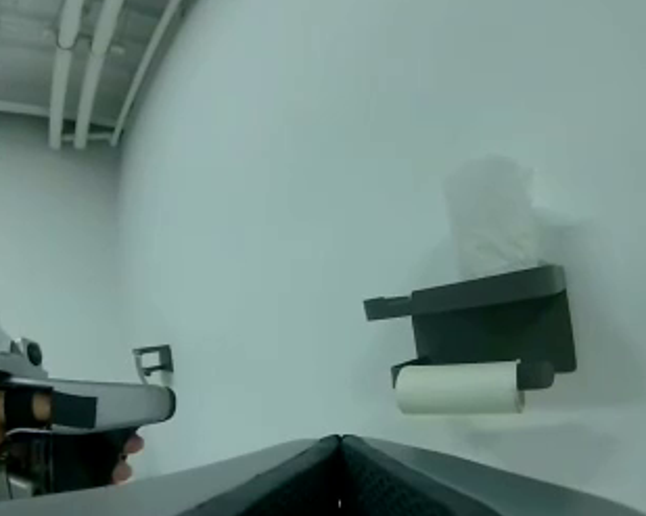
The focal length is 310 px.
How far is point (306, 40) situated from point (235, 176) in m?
0.318

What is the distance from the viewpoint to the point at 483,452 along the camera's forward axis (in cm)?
28.2

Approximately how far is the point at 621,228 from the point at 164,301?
121.0 centimetres

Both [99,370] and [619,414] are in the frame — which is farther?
[99,370]

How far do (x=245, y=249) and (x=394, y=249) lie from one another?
0.361 m

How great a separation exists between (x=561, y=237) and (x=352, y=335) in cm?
28.6

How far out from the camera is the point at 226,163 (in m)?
0.733

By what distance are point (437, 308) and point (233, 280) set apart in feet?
1.737

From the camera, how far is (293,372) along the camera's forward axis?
0.521 m

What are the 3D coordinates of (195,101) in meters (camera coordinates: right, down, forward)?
(-0.408, -0.503, 0.940)

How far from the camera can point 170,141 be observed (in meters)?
1.105

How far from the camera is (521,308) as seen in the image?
10.64 inches

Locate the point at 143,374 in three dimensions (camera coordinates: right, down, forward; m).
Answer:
(-0.642, 0.402, 1.000)

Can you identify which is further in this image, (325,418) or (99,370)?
(99,370)

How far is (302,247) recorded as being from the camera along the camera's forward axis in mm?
515

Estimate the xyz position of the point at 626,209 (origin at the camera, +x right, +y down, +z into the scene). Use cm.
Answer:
(26.0, -4.8, 20.7)

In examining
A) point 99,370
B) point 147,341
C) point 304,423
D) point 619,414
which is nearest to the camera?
point 619,414

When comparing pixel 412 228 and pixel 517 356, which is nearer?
pixel 517 356

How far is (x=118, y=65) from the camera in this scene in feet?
5.535

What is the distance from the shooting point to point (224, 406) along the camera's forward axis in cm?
71.7

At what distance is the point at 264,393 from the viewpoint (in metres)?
0.585

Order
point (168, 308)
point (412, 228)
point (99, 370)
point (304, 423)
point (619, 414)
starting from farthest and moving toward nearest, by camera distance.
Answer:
point (99, 370), point (168, 308), point (304, 423), point (412, 228), point (619, 414)

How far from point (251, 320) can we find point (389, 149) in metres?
0.418
